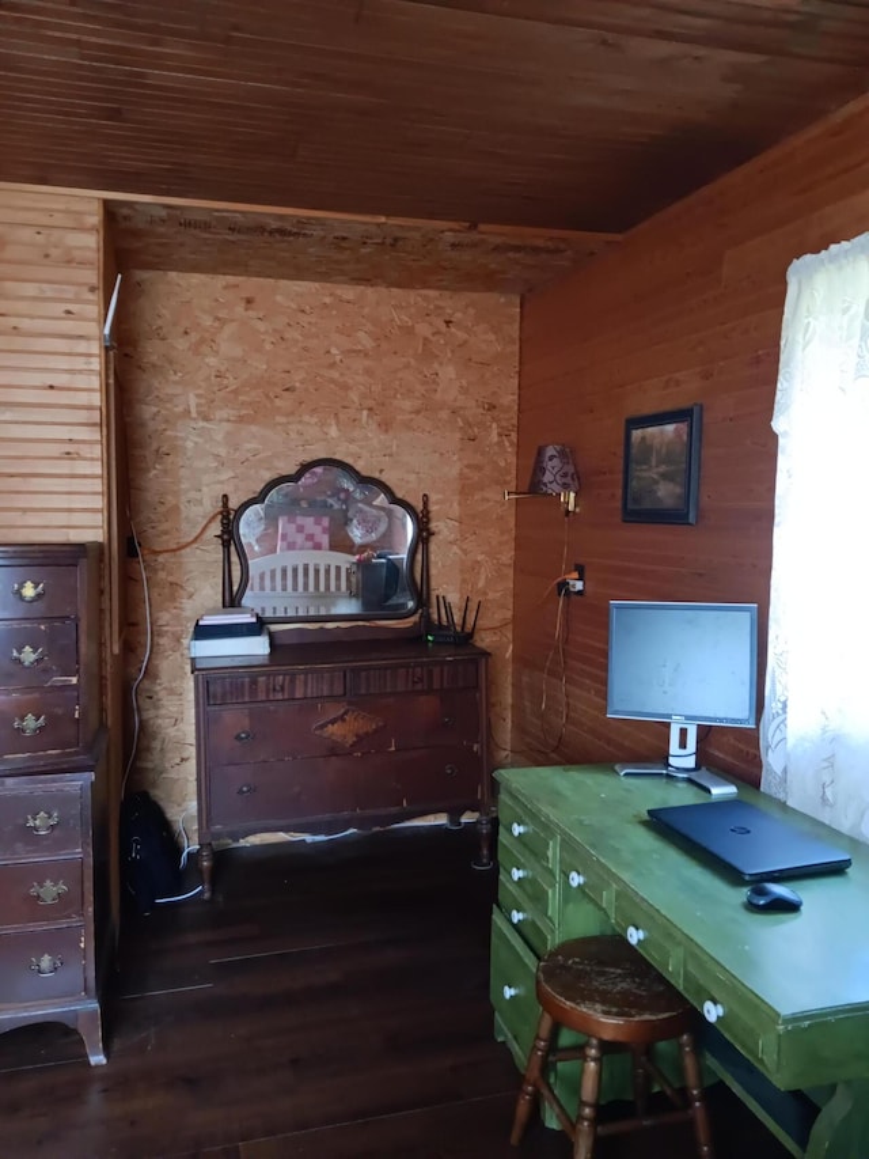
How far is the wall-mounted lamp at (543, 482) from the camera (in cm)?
330.1
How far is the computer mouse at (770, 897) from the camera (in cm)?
156.0
